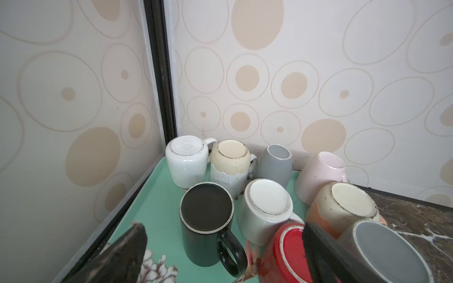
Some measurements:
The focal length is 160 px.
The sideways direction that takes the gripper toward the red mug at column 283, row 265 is right.
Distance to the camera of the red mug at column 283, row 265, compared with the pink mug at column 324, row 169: closer.
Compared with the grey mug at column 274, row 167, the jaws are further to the left in the image.
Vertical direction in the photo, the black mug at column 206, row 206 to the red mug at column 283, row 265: down.
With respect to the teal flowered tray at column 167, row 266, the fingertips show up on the right side of the frame.
